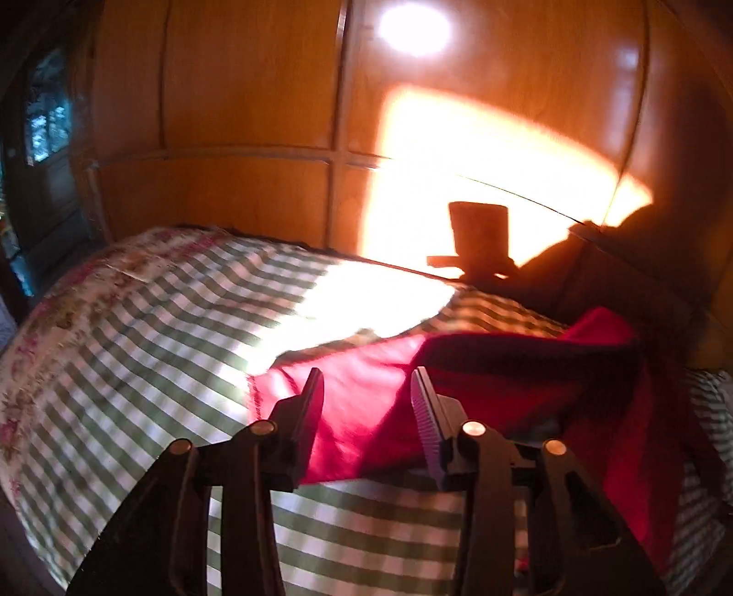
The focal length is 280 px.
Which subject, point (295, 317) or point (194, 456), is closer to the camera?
point (194, 456)

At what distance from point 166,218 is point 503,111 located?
0.654 m

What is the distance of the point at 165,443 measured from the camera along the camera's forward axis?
17.4 cm

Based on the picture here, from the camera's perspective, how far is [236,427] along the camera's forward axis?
20.1 cm

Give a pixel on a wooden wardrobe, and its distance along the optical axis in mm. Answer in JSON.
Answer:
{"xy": [238, 115], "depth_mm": 341}

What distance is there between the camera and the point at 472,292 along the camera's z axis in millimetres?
397

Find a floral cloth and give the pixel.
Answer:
(69, 298)

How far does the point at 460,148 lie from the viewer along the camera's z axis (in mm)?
305

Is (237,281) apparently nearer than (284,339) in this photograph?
No

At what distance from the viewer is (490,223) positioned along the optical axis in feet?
1.154

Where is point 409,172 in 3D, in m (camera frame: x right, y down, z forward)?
(0.060, -0.181, 0.345)

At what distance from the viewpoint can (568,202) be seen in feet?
0.951

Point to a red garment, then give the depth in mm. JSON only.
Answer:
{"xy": [367, 404], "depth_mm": 219}

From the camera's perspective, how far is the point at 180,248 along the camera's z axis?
1.236ft

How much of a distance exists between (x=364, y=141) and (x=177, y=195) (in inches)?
15.81

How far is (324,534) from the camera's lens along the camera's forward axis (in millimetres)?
153

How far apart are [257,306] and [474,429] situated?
0.285 metres

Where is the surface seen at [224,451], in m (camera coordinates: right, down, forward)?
(-0.042, 0.043, 0.069)

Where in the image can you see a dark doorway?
(41,161)

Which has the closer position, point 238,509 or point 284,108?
point 238,509

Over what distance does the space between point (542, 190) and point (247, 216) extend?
1.530 feet
